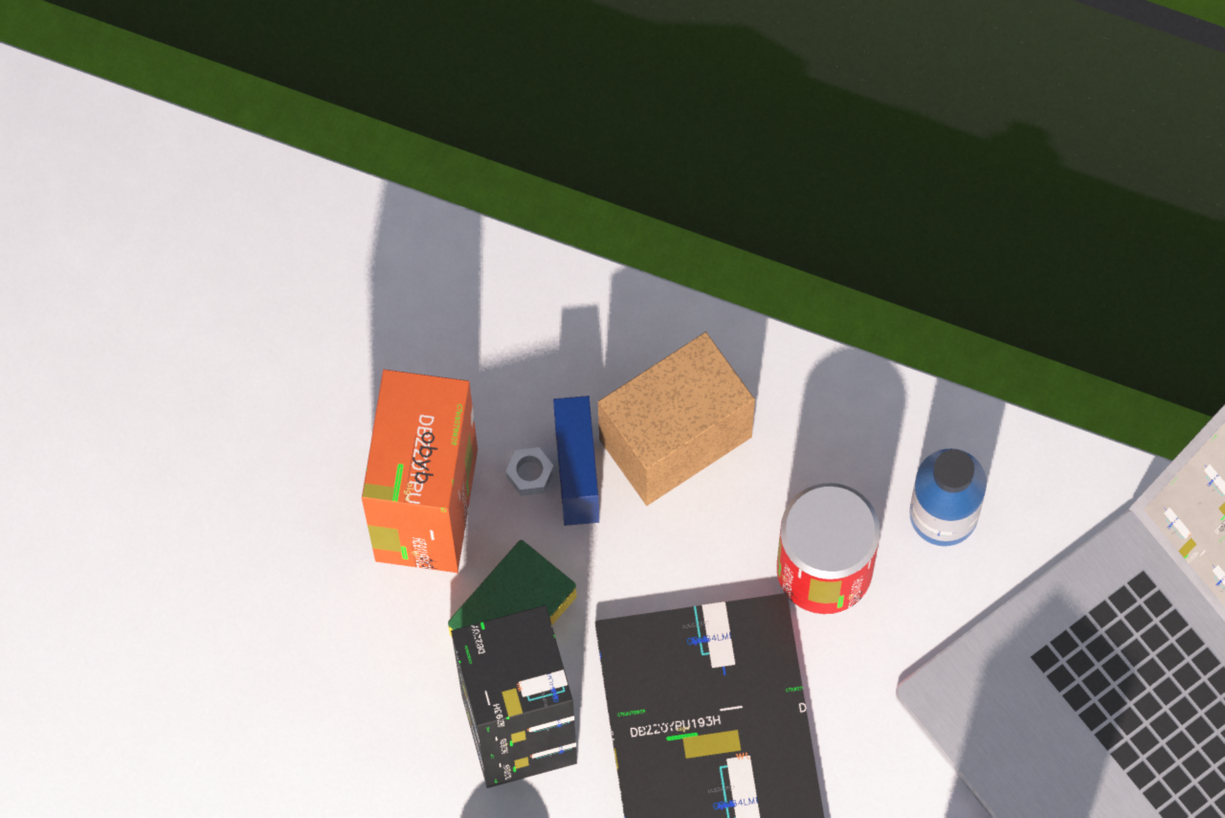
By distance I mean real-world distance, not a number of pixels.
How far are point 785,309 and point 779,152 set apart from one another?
0.941 feet

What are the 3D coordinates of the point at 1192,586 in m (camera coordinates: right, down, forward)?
(0.442, 0.135, 3.309)

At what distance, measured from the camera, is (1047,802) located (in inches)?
128.30

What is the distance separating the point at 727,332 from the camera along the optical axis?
3387 mm

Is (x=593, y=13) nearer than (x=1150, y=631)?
No

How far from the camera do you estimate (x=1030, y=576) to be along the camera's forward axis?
3.325 meters

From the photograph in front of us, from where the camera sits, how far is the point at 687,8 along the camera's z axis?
363.9 cm

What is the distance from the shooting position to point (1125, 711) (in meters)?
3.279

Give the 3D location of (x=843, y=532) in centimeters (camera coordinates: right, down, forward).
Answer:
(17.1, 9.1, 322.2)

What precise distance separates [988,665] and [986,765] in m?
0.078

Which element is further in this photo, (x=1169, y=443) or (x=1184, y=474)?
(x=1169, y=443)

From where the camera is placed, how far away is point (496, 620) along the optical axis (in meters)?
3.112

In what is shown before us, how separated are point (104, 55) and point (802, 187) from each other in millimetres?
734

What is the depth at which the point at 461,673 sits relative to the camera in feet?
10.238

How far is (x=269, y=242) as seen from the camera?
11.196 feet

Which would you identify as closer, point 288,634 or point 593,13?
point 288,634

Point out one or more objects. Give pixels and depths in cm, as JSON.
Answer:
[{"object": "can", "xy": [827, 548], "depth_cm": 321.9}, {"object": "bottle", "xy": [947, 497], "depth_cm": 324.3}]

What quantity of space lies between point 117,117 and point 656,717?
652 millimetres
